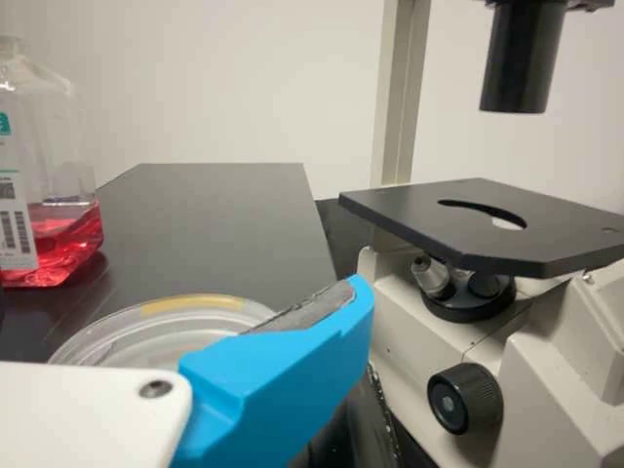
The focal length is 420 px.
<question>Can you tell how far pixel (262, 235) is from the camera in inches? Digits only.</question>
<answer>13.9</answer>
<question>When you look at this photo, can you tell me which of the two, pixel (388, 287) or pixel (443, 409), is positioned farther away from the camera that took it?</question>
<answer>pixel (388, 287)</answer>
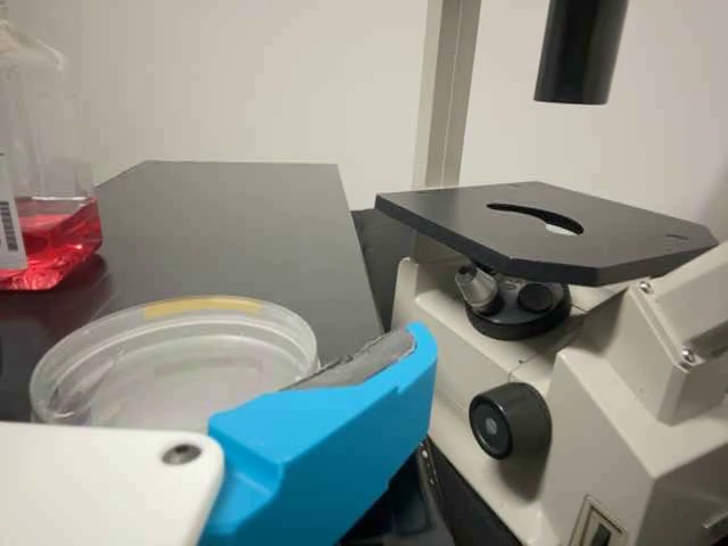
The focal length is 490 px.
<question>Can you tell how far pixel (345, 225) is from the camera in inches? Digits only.</question>
<answer>15.7</answer>
<question>When you look at this photo, can you tell me which of the two, pixel (547, 478) or pixel (355, 319), is positioned farther away from the camera that took it?</question>
<answer>pixel (547, 478)</answer>
